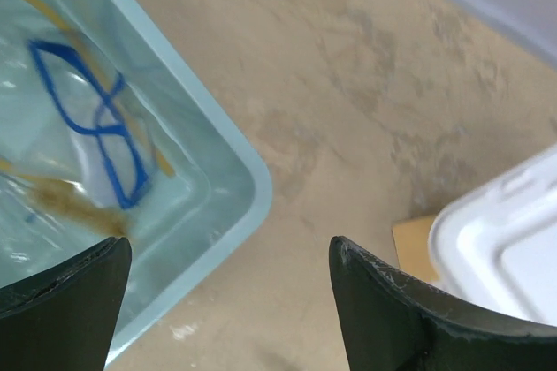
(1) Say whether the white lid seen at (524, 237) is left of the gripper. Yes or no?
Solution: No.
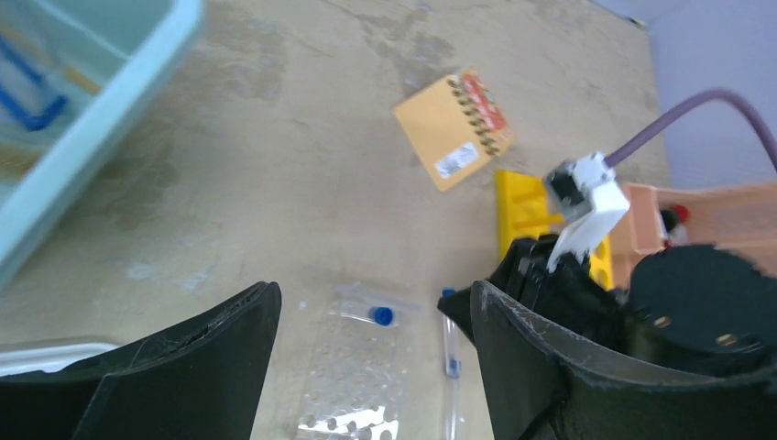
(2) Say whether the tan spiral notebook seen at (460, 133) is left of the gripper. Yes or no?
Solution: No.
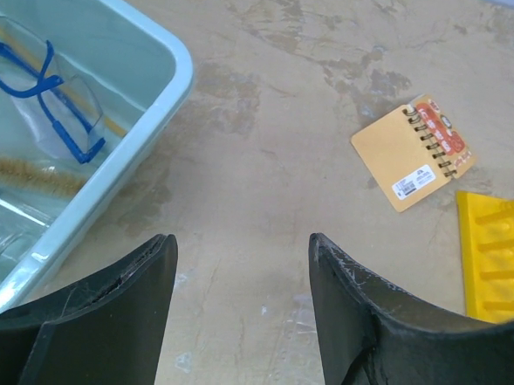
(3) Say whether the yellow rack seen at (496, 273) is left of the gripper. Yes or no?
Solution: No.
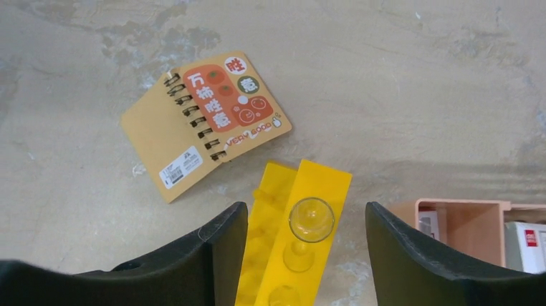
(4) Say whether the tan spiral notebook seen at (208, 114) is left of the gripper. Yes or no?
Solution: Yes.
